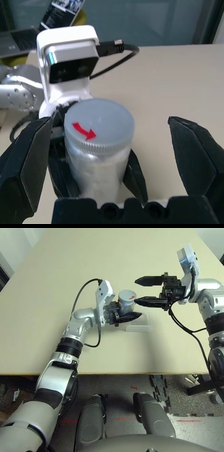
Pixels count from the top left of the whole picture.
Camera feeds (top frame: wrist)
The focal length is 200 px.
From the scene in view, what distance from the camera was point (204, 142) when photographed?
94mm

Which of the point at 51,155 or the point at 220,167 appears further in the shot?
the point at 51,155

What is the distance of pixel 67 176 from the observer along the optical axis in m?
0.170

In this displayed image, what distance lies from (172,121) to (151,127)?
290 millimetres

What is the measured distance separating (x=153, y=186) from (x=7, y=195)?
0.267 metres

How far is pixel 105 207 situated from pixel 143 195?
124mm

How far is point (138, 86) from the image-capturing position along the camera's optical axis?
0.542m

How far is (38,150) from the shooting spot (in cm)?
9.5

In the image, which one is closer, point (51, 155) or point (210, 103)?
point (51, 155)

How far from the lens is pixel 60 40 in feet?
0.557

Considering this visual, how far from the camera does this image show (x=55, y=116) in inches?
7.78

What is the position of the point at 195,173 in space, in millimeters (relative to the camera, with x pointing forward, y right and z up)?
(94, 37, -28)

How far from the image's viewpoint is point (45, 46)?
0.557 ft

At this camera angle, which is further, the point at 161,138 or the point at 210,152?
the point at 161,138

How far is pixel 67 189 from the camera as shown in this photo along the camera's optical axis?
164 millimetres

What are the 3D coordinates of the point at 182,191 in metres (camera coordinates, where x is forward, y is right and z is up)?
(0.302, 0.102, -0.115)

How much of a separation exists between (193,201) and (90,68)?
0.154m

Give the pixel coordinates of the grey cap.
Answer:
(98,126)
